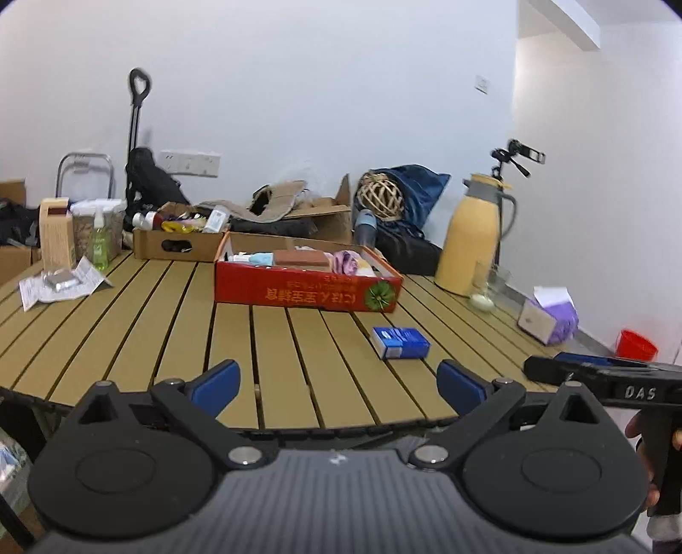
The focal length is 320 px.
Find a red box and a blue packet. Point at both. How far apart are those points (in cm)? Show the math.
Red box: pixel (299, 294), depth ~ 52.3 cm
Blue packet: pixel (401, 343), depth ~ 42.8 cm
Offset across the image ~ 16.5 cm
Depth offset = 52.3 - 42.8 = 9.5 cm
Straight-line distance = sqrt(offset across the image**2 + depth offset**2) = sqrt(16.5**2 + 9.5**2) = 19.0 cm
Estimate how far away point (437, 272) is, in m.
0.812
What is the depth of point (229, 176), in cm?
116.0
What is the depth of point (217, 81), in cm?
99.8
